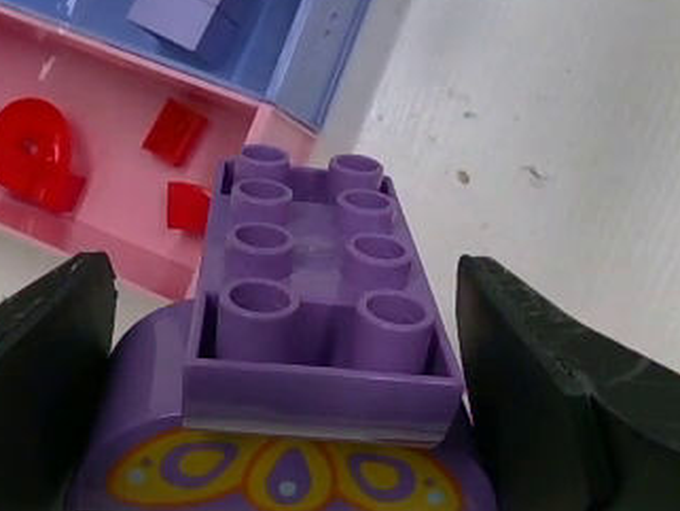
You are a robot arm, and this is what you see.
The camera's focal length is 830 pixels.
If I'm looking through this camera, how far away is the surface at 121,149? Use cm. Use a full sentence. Seen from the camera, the surface at 121,149 lies at a depth of 35 cm.
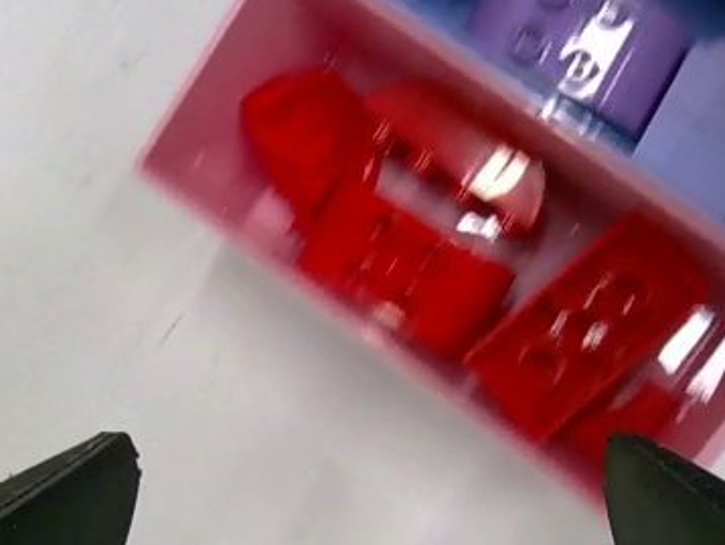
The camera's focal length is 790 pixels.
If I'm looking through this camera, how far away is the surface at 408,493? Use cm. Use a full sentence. Seen from the camera, the surface at 408,493 lies at a depth of 27 cm.
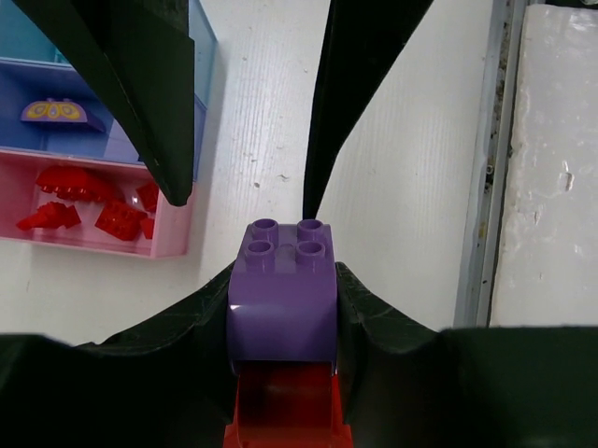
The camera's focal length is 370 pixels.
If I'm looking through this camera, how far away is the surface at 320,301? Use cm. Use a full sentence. Seen from the camera, the surface at 320,301 lies at a depth of 10 cm.
